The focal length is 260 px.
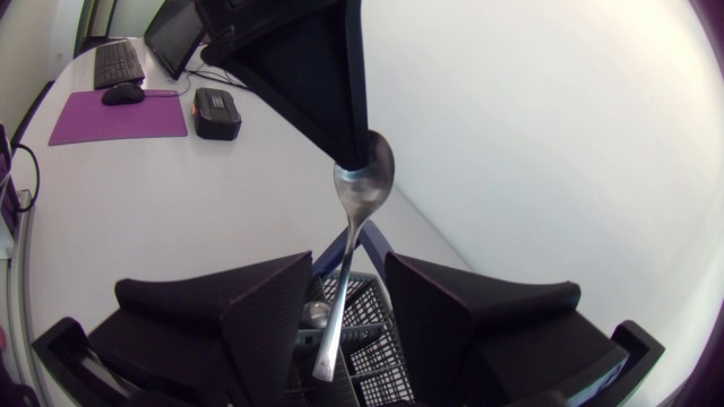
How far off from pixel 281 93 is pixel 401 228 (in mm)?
576

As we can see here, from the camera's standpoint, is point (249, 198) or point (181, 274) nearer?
point (181, 274)

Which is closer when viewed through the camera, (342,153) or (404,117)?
(342,153)

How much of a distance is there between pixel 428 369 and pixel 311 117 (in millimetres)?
96

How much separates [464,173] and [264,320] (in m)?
0.672

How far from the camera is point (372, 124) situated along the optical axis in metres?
0.832

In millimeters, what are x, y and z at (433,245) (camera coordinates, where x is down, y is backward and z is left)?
(143, -633, -213)

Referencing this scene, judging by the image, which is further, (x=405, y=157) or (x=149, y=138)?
(x=405, y=157)

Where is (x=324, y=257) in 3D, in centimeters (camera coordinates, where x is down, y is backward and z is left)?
(6.1, -23.0, 2.5)

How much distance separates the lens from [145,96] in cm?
48.2

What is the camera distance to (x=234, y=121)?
51.8 centimetres

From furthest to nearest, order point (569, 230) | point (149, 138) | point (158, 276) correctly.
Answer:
point (569, 230) → point (149, 138) → point (158, 276)

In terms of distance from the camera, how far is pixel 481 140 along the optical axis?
61.2 centimetres

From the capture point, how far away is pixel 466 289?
0.207 feet

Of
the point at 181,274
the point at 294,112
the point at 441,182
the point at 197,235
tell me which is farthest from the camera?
the point at 441,182

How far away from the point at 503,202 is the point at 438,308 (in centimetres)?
63.6

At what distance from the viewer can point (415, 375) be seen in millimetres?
81

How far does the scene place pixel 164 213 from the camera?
31.9 centimetres

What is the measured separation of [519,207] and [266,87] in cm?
66.8

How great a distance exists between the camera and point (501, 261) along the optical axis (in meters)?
0.591

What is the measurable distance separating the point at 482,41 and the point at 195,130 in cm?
77.9

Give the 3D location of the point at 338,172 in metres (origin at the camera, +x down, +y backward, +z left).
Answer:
(-0.008, -0.112, 0.006)

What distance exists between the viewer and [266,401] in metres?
0.070
